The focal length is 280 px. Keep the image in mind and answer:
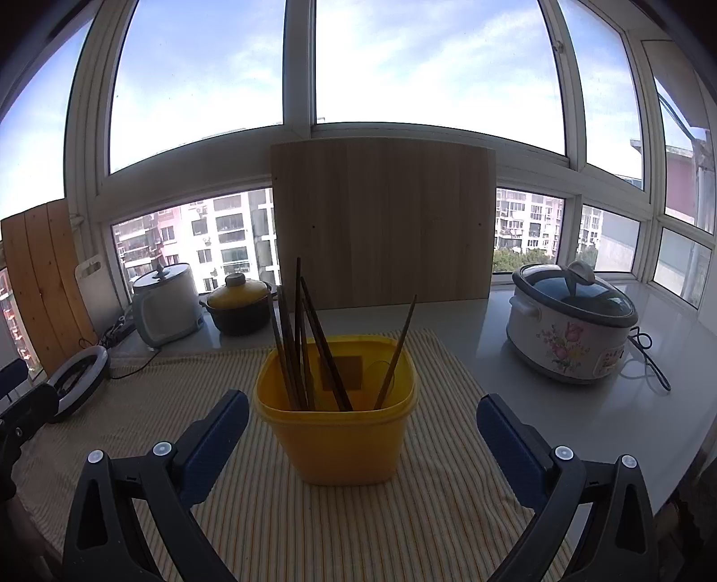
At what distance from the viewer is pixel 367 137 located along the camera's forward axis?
53.5cm

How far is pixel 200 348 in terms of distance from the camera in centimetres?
52.9

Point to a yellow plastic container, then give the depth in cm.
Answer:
[336,430], 20.2 cm

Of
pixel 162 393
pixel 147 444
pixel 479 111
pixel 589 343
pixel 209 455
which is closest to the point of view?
pixel 209 455

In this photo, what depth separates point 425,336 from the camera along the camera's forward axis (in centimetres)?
54.0

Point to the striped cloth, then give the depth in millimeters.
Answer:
[313, 528], 218 millimeters

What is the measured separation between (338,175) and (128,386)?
638 millimetres

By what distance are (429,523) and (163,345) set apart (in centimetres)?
64.4

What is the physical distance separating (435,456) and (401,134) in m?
0.701

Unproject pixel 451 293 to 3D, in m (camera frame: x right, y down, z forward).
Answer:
(0.239, -0.047, 0.705)

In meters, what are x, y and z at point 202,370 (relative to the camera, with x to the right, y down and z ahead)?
(-0.302, 0.112, 0.457)

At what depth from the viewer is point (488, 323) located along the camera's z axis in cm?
60.0

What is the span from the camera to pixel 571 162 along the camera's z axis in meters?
0.643

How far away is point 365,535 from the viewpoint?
8.31 inches

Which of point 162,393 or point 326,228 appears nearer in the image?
point 162,393

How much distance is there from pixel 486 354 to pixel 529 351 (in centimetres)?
9.5

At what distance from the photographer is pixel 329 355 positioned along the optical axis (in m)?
0.288

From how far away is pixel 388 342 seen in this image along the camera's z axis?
0.953 ft

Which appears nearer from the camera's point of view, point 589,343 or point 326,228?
point 589,343

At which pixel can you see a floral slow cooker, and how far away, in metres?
[569, 331], 0.335 metres
